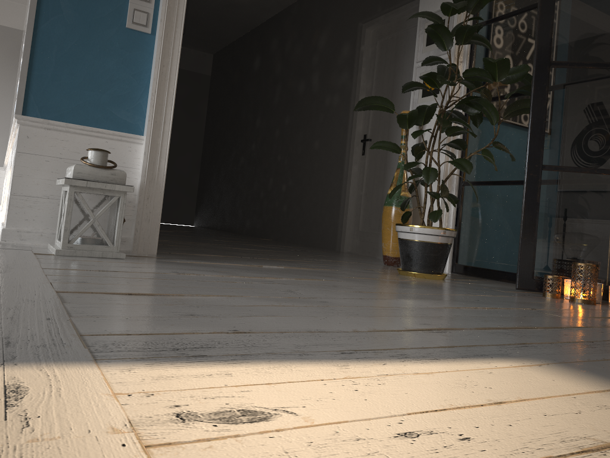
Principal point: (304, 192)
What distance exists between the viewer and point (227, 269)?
233cm

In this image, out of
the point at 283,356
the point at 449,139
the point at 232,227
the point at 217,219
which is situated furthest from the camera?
the point at 217,219

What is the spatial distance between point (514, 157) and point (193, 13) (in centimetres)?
543

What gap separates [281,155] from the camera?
21.2ft

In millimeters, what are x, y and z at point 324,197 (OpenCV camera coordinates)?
(208, 43, 5496)

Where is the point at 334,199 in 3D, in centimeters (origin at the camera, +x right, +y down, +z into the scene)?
(30, 7, 534)

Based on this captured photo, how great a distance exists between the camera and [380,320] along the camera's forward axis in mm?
1403

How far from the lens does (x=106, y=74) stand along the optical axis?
8.58 ft

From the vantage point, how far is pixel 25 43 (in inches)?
95.6

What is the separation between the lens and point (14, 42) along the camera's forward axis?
7.67 m

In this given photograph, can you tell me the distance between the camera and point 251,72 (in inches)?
299

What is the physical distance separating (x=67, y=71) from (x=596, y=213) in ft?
8.91

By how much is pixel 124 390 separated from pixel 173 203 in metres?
8.41

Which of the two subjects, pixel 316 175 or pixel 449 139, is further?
pixel 316 175

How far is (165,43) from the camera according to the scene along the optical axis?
273 cm

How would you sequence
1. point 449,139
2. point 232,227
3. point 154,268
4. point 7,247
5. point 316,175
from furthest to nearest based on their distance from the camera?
point 232,227 > point 316,175 > point 449,139 > point 7,247 > point 154,268

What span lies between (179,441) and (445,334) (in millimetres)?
915

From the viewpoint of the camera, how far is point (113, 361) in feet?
2.63

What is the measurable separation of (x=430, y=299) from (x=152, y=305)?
1.09m

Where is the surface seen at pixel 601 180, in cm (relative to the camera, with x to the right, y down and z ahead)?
(151, -6, 269)

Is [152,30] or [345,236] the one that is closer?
[152,30]

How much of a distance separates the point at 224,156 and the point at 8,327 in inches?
286

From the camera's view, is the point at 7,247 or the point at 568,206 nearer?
the point at 7,247
